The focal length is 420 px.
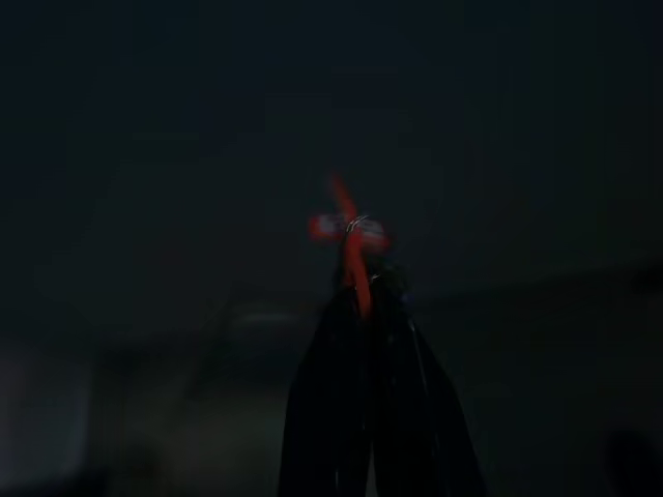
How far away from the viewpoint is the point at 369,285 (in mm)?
102

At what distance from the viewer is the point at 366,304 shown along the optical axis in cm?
9.6

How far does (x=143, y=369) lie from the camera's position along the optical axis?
81.1cm
